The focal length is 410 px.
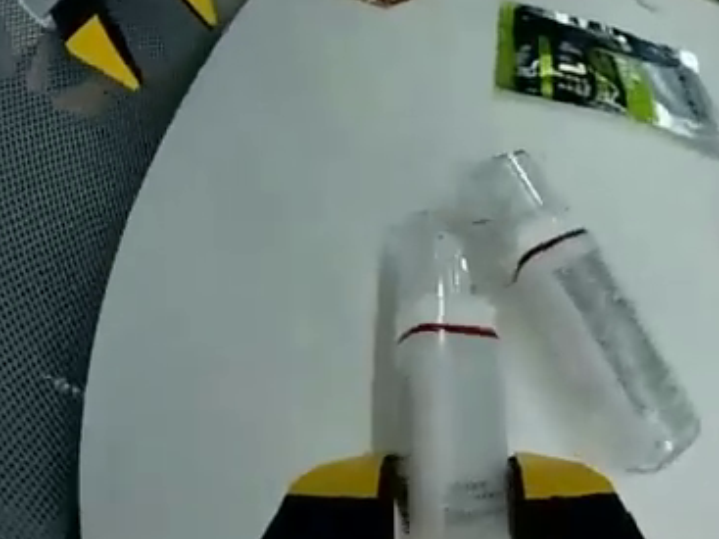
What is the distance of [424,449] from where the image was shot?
10.2 centimetres

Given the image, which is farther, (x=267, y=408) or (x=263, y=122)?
(x=263, y=122)

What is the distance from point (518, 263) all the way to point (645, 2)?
1.145 ft

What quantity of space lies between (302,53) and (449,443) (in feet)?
0.747

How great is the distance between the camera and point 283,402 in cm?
14.2

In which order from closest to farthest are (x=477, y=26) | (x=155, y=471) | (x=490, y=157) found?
(x=155, y=471) < (x=490, y=157) < (x=477, y=26)

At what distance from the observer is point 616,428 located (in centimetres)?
11.1

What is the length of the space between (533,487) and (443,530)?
27mm

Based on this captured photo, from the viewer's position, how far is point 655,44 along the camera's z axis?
0.224 metres

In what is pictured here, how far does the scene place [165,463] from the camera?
13.5 cm

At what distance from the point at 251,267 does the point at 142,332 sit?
0.188 ft

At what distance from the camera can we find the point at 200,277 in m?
0.167

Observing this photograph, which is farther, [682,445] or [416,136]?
[416,136]

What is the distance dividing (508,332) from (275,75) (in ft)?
0.623

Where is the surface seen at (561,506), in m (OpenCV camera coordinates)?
(0.043, 0.054, 0.074)

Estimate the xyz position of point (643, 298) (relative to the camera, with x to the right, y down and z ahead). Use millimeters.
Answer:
(117, 12, 143)

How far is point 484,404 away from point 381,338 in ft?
0.164

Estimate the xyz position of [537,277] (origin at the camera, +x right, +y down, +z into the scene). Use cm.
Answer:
(5.8, 0.2, 12.6)

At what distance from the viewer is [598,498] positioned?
0.073 m

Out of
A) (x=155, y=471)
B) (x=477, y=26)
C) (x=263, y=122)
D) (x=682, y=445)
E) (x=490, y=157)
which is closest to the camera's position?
(x=682, y=445)

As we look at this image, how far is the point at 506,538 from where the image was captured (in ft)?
0.297

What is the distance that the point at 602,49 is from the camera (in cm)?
21.6
